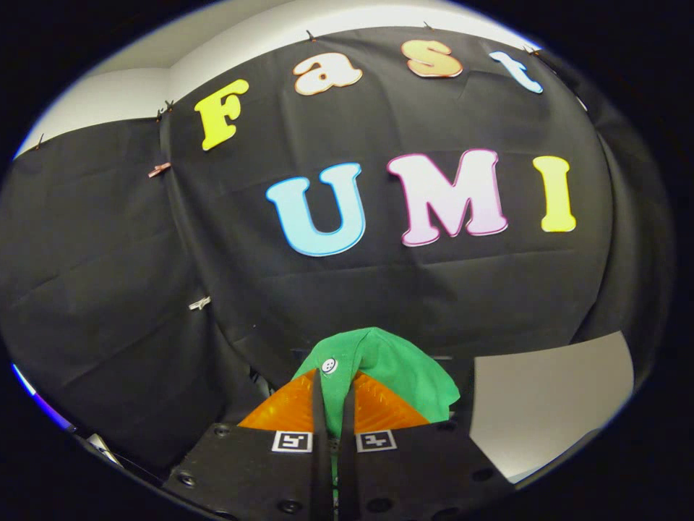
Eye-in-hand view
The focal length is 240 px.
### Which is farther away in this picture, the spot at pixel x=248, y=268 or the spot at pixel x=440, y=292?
That's the spot at pixel x=248, y=268.

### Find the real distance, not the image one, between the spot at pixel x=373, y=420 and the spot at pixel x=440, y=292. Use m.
My estimate is 0.754 m.

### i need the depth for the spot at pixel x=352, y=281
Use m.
Somewhere near 0.812 m.

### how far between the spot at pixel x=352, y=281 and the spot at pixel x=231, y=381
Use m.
Roughly 0.952 m.

